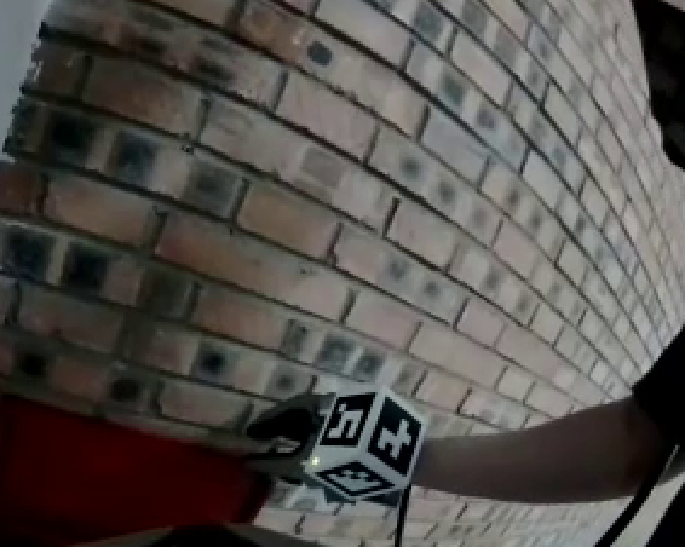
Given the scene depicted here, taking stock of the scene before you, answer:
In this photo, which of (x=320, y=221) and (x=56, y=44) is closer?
(x=56, y=44)

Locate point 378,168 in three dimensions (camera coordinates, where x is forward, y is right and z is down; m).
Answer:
(0.450, 0.045, -0.122)

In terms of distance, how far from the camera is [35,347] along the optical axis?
285 mm

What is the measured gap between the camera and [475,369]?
62.4 cm

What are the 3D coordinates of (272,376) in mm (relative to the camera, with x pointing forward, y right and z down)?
(436, -82, 126)

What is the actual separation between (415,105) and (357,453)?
396 mm

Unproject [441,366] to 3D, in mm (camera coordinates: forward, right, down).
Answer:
(579, 157, 138)

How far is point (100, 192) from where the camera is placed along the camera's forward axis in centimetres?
30.1

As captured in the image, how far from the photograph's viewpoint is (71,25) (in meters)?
0.261

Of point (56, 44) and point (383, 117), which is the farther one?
point (383, 117)

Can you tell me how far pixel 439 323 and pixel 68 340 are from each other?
489 millimetres

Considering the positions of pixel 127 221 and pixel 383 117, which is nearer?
pixel 127 221

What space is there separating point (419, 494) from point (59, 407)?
2.150 ft

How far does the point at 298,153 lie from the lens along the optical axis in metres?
0.398

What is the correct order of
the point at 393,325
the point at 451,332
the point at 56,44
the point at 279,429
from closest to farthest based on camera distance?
the point at 56,44 → the point at 279,429 → the point at 393,325 → the point at 451,332

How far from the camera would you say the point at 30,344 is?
0.282 meters

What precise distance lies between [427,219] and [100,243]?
39.1cm

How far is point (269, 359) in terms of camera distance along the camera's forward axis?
0.429m

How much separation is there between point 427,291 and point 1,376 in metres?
0.547

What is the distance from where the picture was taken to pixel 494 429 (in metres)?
0.709

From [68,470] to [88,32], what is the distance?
50.2cm

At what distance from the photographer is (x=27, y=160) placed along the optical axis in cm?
26.0

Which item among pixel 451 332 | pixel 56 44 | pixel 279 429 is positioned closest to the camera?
pixel 56 44
